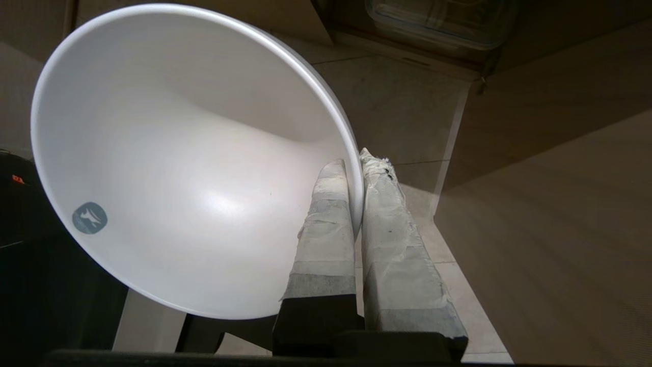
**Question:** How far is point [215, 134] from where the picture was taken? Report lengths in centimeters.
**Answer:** 16.2 cm.

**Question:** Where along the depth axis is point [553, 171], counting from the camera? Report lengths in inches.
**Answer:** 16.7 in.

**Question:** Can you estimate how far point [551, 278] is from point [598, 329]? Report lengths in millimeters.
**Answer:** 84 mm.

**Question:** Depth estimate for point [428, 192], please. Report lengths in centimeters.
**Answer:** 101.1 cm.

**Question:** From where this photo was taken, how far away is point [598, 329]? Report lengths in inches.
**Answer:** 12.0 in.

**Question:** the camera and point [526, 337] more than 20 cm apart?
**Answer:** Yes.

